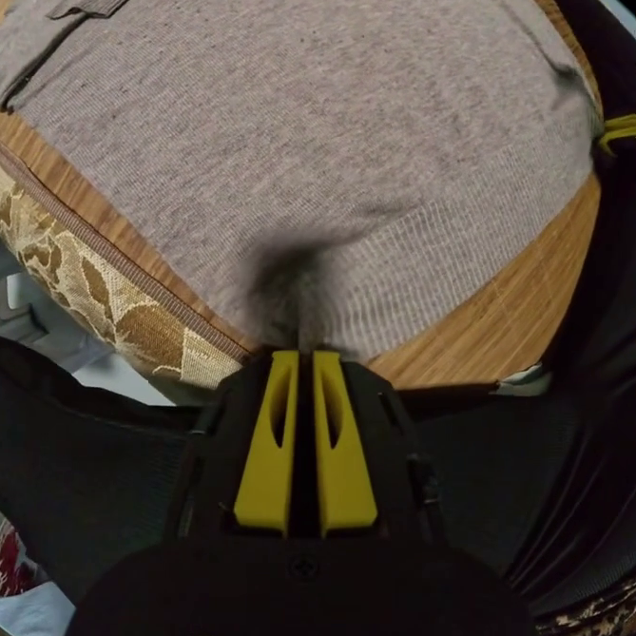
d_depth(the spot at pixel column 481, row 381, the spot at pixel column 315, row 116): 106 mm.
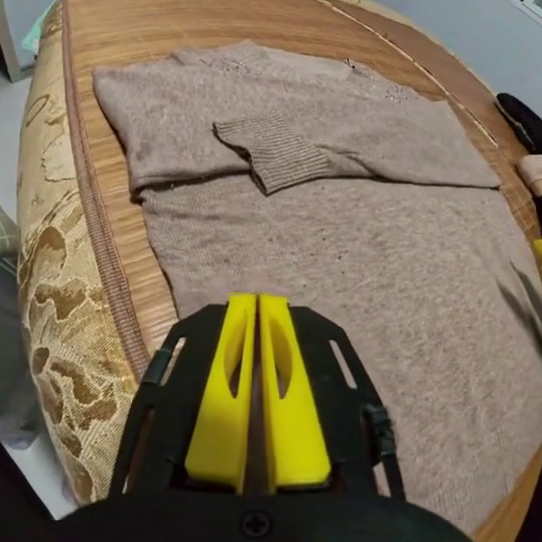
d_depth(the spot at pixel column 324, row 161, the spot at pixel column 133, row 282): 100 mm.
